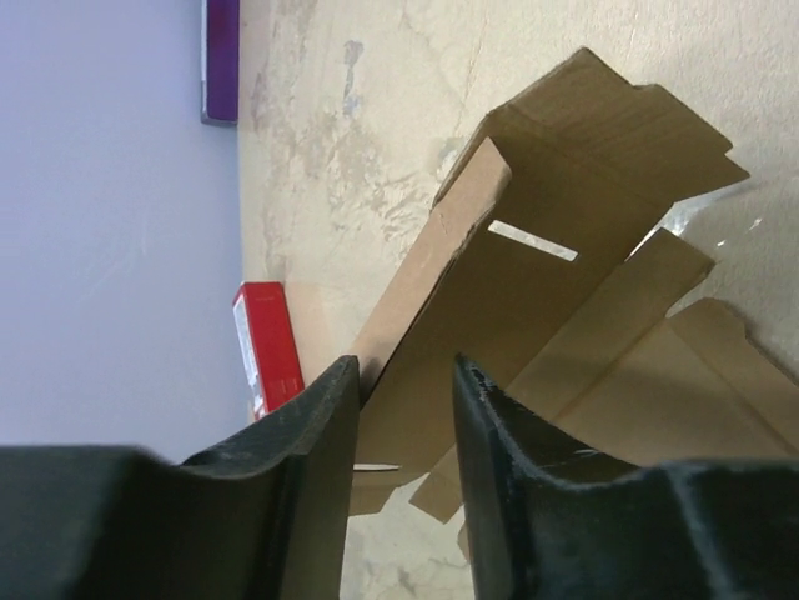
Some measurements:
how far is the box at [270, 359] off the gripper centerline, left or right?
Left 0.135 m.

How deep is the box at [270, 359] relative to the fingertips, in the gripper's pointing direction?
Approximately 0.187 m.

